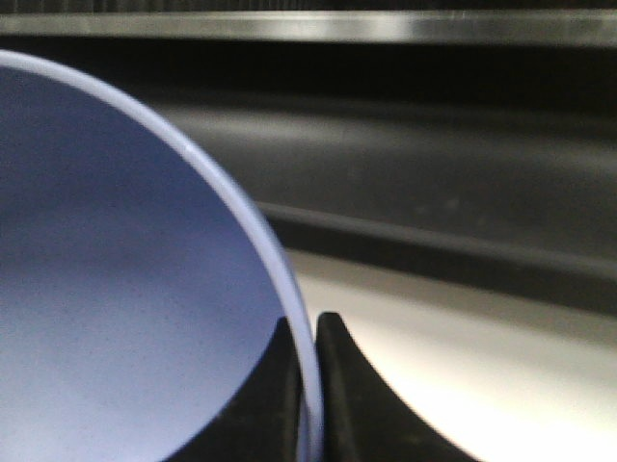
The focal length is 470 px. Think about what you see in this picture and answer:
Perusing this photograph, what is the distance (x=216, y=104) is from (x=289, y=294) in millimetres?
270

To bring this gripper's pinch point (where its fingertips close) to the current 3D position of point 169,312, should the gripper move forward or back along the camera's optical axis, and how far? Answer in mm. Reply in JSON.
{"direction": "forward", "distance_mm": 27}

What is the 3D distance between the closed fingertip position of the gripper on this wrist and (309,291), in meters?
0.237

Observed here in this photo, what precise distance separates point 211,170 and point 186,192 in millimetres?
32

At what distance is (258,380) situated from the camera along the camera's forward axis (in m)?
0.083

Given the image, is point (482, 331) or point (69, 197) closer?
point (69, 197)

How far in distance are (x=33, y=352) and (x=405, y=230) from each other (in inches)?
7.38

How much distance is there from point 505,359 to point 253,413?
0.280 m

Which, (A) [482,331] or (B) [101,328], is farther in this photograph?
(A) [482,331]

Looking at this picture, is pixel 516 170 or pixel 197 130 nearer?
pixel 516 170

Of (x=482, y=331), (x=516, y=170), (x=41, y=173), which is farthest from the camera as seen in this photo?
(x=482, y=331)

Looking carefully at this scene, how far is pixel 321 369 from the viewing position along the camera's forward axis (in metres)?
0.091

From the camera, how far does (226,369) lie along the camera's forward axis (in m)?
0.142

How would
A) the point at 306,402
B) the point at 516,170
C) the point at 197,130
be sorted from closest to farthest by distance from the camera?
the point at 306,402 → the point at 516,170 → the point at 197,130

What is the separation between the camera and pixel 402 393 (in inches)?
12.96

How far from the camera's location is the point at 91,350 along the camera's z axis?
0.147 metres

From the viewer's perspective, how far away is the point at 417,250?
0.881ft

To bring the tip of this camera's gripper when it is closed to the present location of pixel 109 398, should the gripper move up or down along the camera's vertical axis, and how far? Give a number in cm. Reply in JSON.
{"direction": "down", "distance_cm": 2.3}

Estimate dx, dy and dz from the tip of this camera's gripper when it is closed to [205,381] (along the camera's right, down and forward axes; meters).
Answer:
(-0.033, 0.017, 0.027)

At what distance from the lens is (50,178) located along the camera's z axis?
5.29 inches

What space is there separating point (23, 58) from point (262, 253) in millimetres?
64

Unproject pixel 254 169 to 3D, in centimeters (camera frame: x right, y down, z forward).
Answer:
(-3.8, -3.4, 31.2)

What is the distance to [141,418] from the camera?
0.482 ft

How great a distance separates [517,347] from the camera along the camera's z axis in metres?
0.308

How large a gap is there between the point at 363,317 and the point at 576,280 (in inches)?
5.63

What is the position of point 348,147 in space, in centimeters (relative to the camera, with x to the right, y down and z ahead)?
(2.3, -4.7, 30.0)

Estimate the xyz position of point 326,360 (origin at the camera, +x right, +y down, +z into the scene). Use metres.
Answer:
(0.003, 0.027, 0.090)
